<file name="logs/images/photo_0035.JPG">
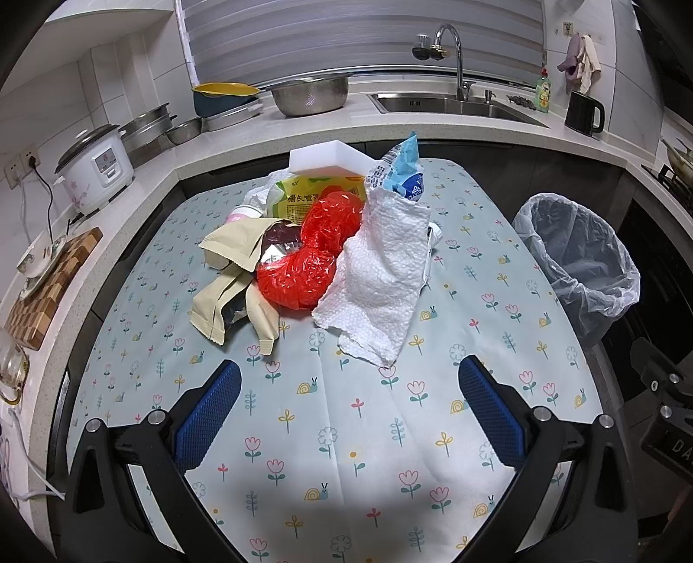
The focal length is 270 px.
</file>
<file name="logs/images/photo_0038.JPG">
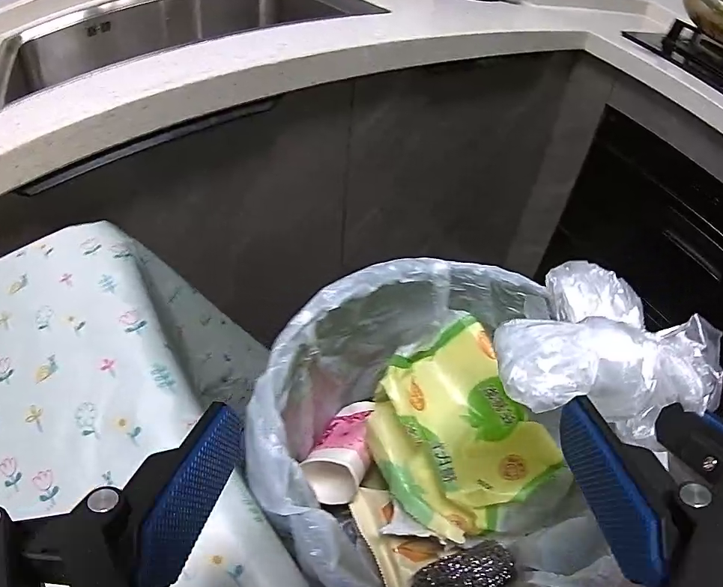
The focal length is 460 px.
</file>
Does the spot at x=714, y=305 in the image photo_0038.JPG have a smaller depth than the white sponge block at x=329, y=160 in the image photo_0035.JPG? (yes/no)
no
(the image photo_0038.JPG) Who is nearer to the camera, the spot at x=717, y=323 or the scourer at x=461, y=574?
the scourer at x=461, y=574
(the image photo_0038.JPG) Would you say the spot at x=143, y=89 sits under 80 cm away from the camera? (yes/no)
yes
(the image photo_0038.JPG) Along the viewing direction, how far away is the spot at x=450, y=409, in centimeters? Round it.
33 cm
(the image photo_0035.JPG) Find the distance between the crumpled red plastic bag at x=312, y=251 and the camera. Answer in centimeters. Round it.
27 cm
